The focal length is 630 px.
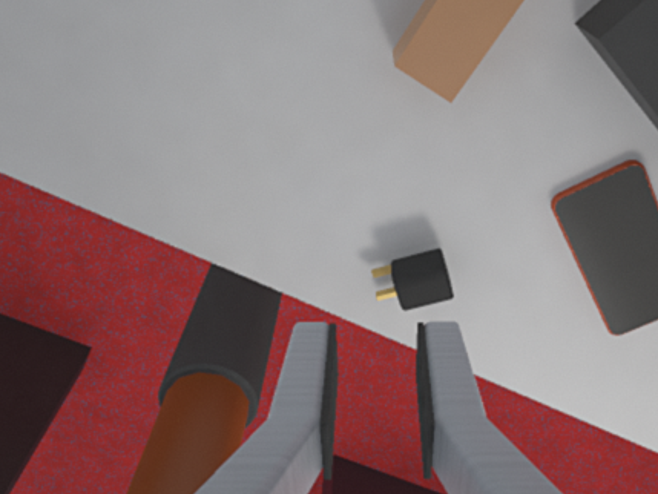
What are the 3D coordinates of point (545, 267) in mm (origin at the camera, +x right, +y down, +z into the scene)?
(180, 17, 514)

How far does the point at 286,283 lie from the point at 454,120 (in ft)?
0.636

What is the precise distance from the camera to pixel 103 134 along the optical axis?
47.8 centimetres

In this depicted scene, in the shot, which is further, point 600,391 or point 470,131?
point 600,391

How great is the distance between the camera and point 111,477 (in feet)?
6.789

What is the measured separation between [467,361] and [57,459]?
2199 millimetres

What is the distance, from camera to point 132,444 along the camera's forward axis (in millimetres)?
1989

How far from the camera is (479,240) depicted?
504mm

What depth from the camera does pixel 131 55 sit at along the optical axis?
17.65 inches

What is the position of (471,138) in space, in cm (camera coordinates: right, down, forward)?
(10.6, -8.0, 46.2)

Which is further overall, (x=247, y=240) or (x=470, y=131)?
(x=247, y=240)

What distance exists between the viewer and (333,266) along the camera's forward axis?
1.720 ft

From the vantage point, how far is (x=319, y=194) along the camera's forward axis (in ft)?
1.615

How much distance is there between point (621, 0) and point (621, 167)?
0.127 meters

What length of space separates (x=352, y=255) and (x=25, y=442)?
127.9 centimetres

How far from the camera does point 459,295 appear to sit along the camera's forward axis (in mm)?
532

